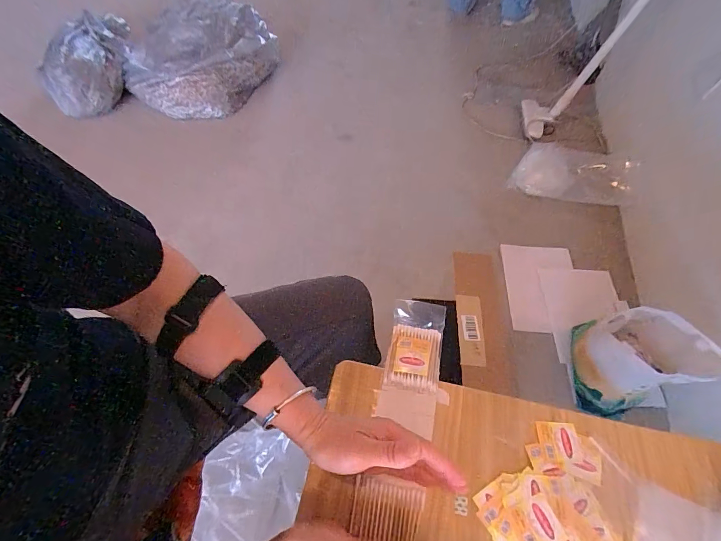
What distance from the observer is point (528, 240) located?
1952 millimetres

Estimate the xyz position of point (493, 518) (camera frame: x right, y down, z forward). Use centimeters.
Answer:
(13.6, 25.3, 35.3)

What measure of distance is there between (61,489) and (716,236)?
1.912 m

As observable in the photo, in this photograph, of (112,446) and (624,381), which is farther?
(624,381)

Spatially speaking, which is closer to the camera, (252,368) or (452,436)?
(252,368)

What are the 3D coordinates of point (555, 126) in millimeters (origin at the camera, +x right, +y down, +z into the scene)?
(1294, -957, 2261)

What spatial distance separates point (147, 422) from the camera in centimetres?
30.9

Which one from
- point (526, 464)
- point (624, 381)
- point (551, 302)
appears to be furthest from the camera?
point (551, 302)

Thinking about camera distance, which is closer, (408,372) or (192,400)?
(192,400)

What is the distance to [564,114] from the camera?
7.131 ft

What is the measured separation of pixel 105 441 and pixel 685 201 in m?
1.928

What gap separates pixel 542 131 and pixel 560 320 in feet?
4.707

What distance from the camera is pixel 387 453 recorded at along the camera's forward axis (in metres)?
0.304

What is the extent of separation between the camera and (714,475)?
0.355 meters

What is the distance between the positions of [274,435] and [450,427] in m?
0.389

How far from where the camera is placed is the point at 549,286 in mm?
1492

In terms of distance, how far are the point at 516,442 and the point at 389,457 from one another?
7.06 inches

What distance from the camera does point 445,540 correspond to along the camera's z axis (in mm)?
346

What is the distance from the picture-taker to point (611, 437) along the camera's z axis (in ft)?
1.277

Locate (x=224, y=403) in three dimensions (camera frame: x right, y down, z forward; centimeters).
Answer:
(-13.0, 12.7, 33.2)

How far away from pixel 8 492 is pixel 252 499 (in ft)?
1.814

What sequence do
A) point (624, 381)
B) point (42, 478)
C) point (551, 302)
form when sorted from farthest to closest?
point (551, 302), point (624, 381), point (42, 478)

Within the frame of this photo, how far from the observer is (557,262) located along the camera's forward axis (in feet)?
4.826
